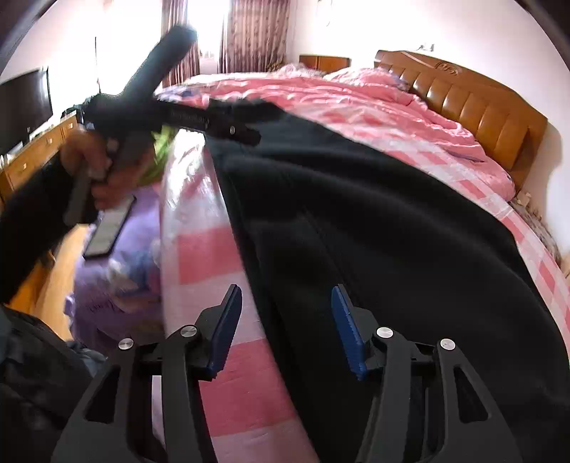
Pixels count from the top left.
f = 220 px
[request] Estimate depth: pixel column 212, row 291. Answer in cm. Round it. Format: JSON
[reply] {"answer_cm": 15}
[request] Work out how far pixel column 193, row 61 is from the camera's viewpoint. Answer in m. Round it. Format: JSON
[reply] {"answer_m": 2.72}
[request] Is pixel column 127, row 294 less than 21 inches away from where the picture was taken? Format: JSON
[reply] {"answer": true}
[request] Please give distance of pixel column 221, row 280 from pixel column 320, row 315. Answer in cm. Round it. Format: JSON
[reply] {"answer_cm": 8}
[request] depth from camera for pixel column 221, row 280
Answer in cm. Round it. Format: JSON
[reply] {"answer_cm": 16}
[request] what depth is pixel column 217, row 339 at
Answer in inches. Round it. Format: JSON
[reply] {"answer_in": 3}
